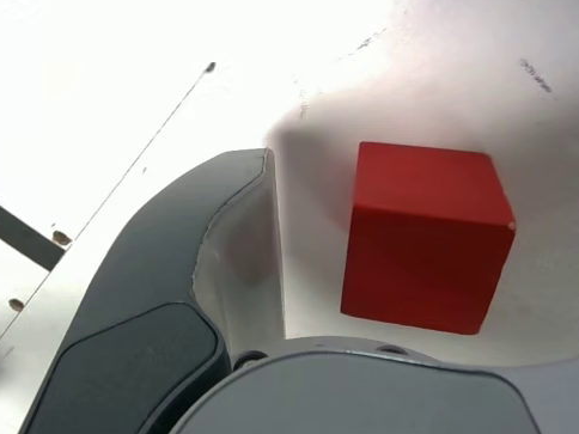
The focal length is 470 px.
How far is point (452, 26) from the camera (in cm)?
12.8
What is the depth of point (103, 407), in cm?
6.3
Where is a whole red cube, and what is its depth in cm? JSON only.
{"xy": [426, 238], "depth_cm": 11.9}
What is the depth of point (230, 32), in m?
0.142
